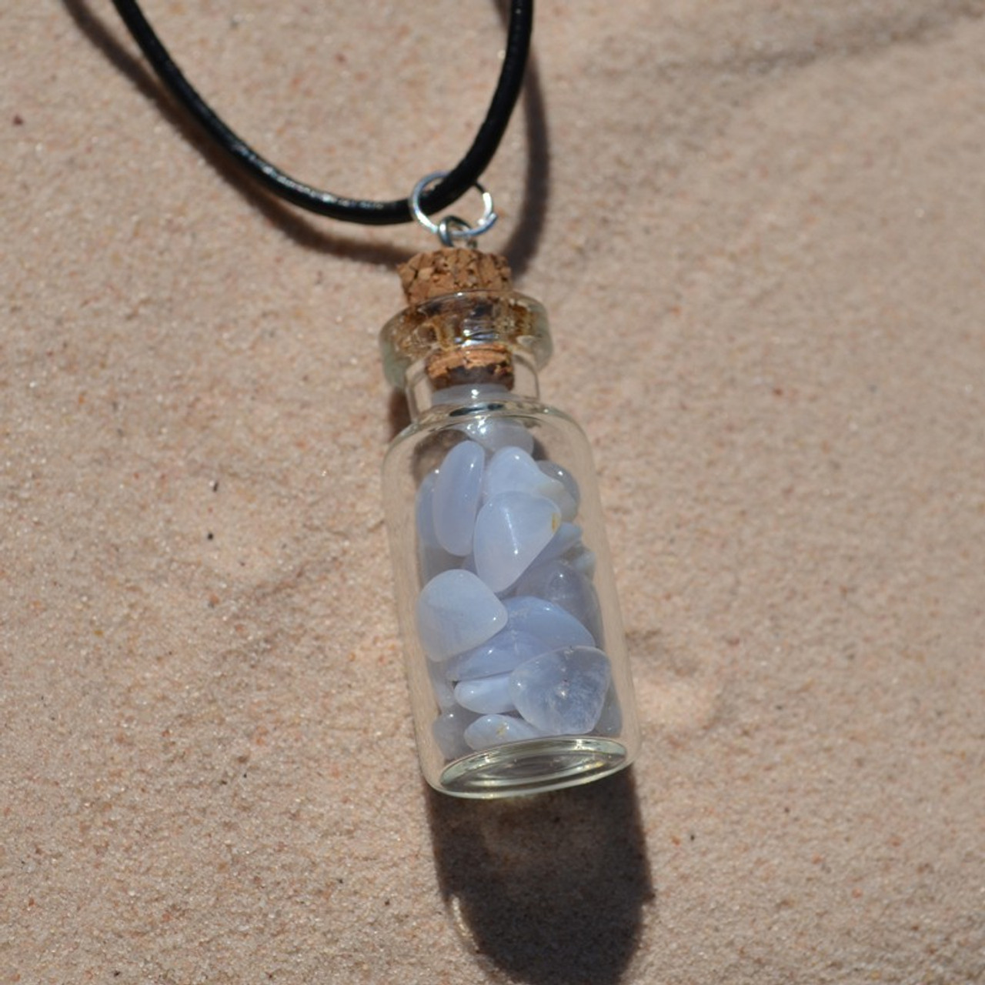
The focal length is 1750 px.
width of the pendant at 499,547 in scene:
1.4 cm
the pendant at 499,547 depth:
11.8 cm
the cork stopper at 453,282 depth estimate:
12.5 cm
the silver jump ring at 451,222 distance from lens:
13.5 cm
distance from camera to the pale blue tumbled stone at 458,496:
12.0 cm
